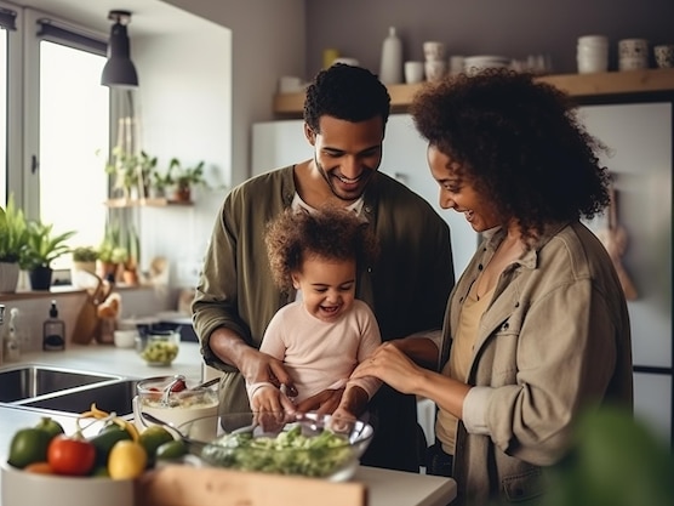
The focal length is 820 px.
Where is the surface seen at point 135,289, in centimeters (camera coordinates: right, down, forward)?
(-92, 17, 374)

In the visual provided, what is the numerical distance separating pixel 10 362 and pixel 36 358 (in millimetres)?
125

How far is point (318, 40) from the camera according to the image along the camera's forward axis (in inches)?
174

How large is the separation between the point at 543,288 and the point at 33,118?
109 inches

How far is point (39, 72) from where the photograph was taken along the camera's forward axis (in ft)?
11.6

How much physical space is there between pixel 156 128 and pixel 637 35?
231 centimetres

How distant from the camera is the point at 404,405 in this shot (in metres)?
1.91

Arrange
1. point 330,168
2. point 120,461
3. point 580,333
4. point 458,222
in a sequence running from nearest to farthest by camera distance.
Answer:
1. point 120,461
2. point 580,333
3. point 330,168
4. point 458,222

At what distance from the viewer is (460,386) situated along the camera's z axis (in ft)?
4.66

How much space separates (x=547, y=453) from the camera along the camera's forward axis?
1323 mm

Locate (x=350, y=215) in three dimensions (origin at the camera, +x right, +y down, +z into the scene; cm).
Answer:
(3, -8, 181)

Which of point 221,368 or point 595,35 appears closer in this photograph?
point 221,368

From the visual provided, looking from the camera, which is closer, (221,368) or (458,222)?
(221,368)

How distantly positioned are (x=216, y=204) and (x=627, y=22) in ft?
6.85

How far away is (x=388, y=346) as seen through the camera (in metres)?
1.57

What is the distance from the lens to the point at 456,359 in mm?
1605

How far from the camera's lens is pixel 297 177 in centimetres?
192

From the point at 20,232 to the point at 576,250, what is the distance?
7.85 ft

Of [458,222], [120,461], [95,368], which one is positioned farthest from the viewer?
[458,222]

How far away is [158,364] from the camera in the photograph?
2.94 metres

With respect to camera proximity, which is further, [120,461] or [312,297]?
[312,297]

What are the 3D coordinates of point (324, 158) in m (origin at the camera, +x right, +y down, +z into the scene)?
(-0.03, -0.20, 1.72)

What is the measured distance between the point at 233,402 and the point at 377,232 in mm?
506
